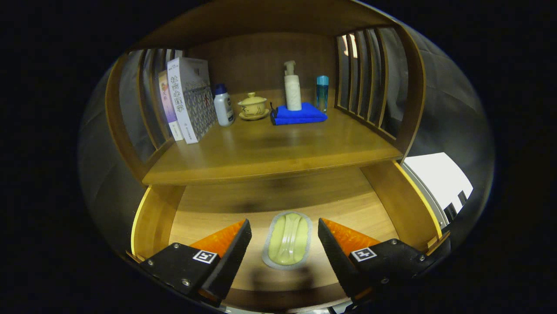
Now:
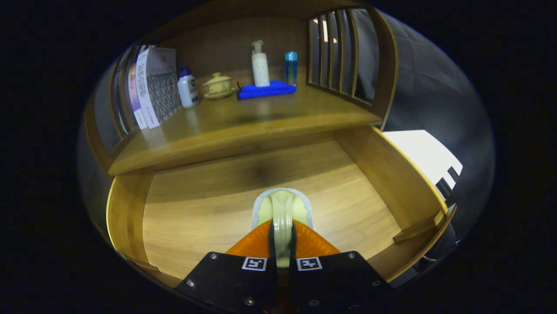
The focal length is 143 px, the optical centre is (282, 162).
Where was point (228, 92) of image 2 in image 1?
[263, 114]
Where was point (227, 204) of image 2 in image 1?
[257, 220]
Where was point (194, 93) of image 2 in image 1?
[230, 112]
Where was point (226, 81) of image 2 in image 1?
[261, 103]
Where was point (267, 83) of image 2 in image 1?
[299, 108]
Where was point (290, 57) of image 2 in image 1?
[322, 82]
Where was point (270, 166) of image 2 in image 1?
[299, 190]
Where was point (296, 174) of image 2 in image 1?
[320, 198]
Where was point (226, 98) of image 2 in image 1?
[260, 120]
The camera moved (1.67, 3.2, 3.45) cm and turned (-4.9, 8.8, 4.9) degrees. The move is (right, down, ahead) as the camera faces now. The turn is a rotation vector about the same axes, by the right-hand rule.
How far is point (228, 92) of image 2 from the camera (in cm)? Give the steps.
Match in image 1: (263, 114)
Lens distortion: too large to triangulate
Depth by eye ≈ 30.5 cm
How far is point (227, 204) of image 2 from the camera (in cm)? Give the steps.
Match in image 1: (257, 220)
Lens distortion: too large to triangulate
Depth by eye ≈ 21.9 cm
